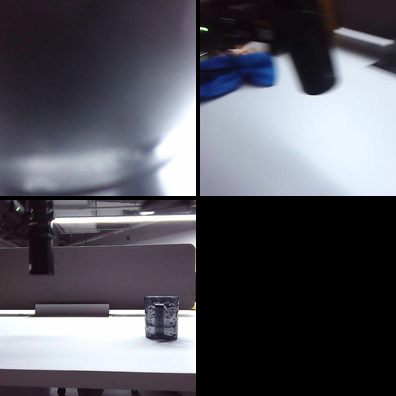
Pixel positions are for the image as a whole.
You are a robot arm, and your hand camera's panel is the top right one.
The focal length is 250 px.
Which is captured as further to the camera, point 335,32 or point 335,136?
point 335,32

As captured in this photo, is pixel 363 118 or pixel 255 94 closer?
pixel 363 118

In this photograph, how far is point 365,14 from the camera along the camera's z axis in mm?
795

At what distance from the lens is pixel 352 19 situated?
0.856m

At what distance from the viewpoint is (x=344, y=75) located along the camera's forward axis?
27.87 inches

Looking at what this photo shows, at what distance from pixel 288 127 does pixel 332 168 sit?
0.160 m

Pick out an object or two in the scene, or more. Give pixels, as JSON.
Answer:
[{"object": "thermos", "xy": [309, 47]}]

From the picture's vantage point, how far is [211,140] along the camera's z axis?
58.4 cm

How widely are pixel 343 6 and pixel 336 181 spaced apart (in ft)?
2.083

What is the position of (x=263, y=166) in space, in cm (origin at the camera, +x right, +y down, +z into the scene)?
(-6.4, 12.8, 48.2)

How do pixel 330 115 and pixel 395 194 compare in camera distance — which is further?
pixel 330 115

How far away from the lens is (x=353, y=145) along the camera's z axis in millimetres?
477

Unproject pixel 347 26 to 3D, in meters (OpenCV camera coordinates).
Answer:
(0.174, -0.253, 0.892)

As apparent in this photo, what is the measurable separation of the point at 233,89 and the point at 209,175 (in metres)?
0.317

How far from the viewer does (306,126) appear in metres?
0.554

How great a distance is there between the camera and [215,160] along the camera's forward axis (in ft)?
1.728

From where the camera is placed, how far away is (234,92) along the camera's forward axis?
2.456 ft

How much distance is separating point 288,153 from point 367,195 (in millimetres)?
177
